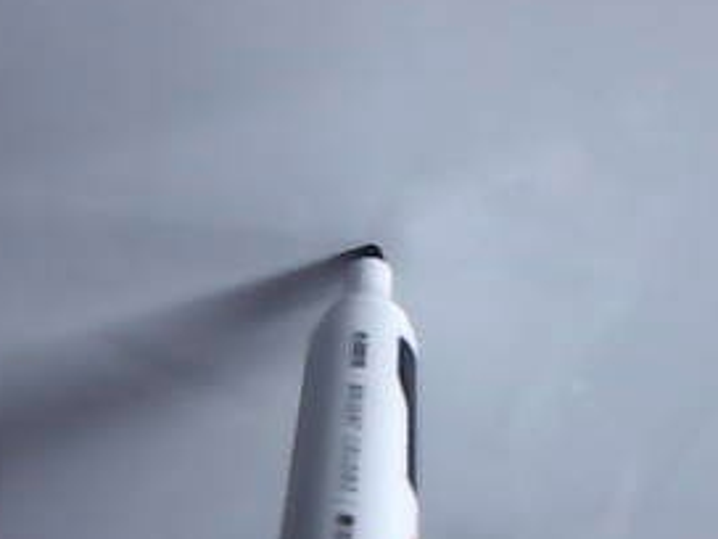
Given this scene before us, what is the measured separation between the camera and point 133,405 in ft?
0.673

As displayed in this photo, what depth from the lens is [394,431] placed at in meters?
0.141

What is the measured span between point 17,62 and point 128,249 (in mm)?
33

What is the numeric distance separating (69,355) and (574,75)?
0.313ft

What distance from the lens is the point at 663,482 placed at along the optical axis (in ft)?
0.626

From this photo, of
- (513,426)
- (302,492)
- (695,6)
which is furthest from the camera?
(513,426)

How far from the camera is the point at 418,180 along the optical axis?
0.180 m

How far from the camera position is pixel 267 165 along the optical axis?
7.22 inches

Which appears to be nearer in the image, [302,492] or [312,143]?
[302,492]

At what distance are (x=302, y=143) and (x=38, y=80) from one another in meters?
0.041

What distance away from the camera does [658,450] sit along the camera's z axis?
18.9 cm

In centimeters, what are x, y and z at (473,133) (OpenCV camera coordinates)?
(1.7, -2.0, 17.6)

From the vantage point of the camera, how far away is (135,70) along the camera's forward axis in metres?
0.182

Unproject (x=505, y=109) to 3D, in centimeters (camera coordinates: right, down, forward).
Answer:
(2.1, -2.3, 17.4)

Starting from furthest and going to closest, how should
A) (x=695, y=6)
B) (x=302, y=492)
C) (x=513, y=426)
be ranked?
1. (x=513, y=426)
2. (x=695, y=6)
3. (x=302, y=492)

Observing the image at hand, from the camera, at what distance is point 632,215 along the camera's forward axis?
176 millimetres

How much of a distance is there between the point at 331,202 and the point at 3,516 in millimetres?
88

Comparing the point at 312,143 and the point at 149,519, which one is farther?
the point at 149,519

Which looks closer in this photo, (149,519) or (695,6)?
(695,6)

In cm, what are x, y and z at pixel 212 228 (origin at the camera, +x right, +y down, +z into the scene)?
(-2.3, -0.6, 18.9)

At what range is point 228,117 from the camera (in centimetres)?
18.2

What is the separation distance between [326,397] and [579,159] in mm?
57
